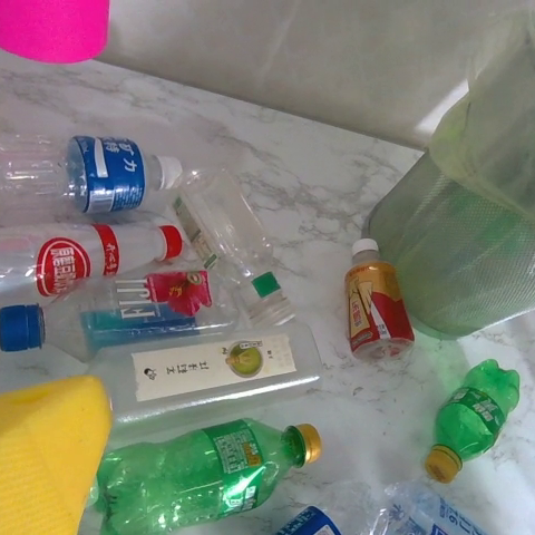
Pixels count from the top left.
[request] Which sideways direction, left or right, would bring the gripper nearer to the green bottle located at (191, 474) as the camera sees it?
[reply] Left.
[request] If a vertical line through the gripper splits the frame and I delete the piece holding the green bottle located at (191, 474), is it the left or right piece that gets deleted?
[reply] Left.
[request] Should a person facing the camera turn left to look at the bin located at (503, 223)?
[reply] Yes.
